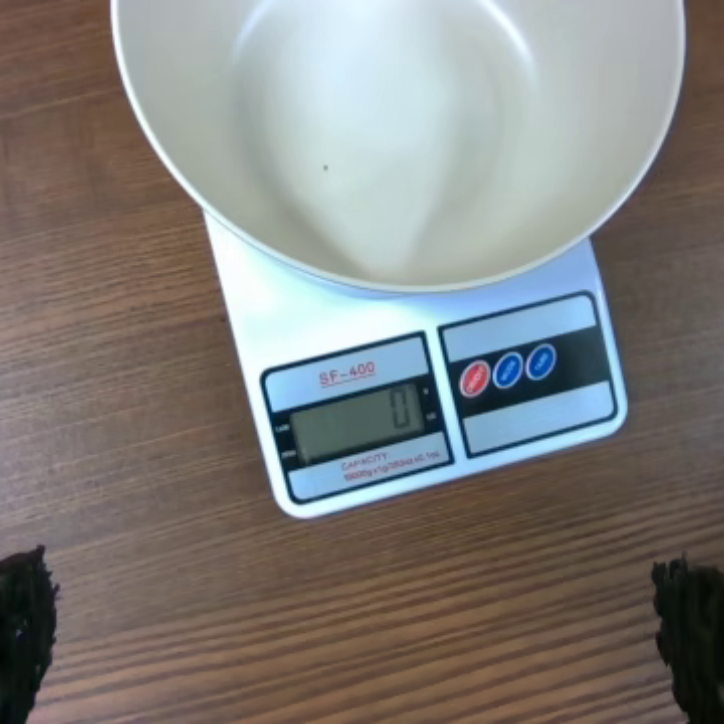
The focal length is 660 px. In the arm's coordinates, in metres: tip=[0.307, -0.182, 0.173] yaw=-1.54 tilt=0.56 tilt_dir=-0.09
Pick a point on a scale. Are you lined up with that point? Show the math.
Scale: pixel (417, 389)
Spot straight below the gripper: (336, 491)
Offset right in the picture ≈ 0.031 m
Offset up in the picture ≈ 0.041 m
Picture right, in the arm's axes = (cos(yaw), sin(yaw)) = (cos(-1.54), sin(-1.54)) = (0.031, -1.000)
Picture up, in the arm's axes = (-sin(yaw), cos(yaw)) = (1.000, 0.031)
Move = offset right × picture right + offset up × picture up = 0.031 × (0.031, -1.000) + 0.041 × (1.000, 0.031) = (0.042, -0.030) m
Target = tip + move = (0.307, -0.182) + (0.042, -0.030) = (0.349, -0.212) m
Length of the move = √(0.042² + (-0.030)²) = 0.052 m
Lined up (within 0.02 m)? 0.052 ≥ 0.02, so no
